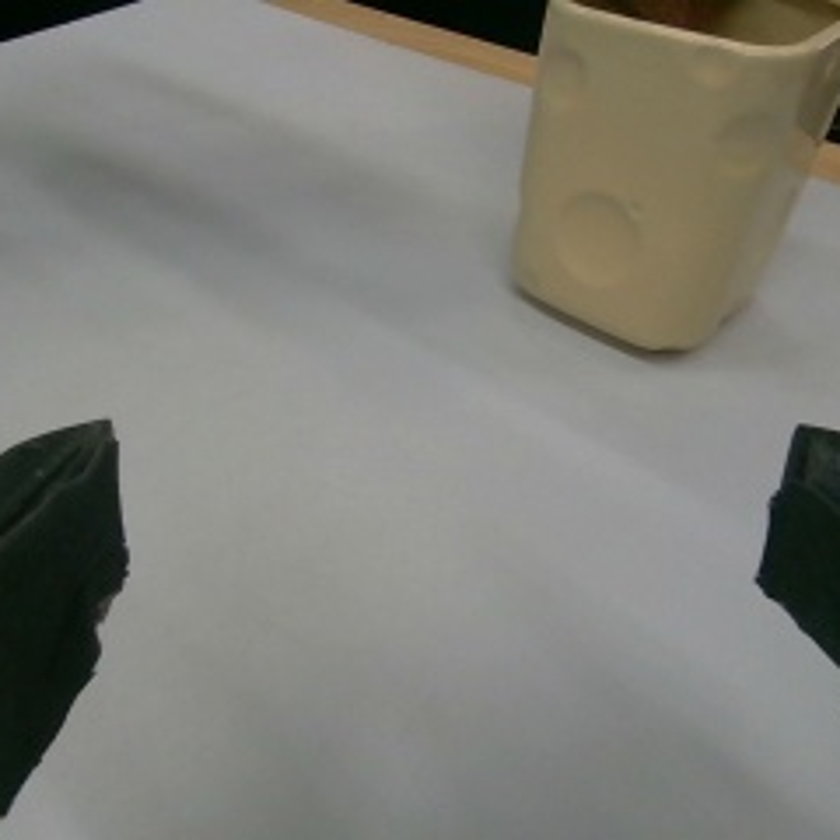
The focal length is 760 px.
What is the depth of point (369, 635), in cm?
20.1
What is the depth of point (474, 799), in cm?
17.1
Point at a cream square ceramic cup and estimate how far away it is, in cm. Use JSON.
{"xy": [680, 113], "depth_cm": 21.7}
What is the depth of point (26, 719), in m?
0.07
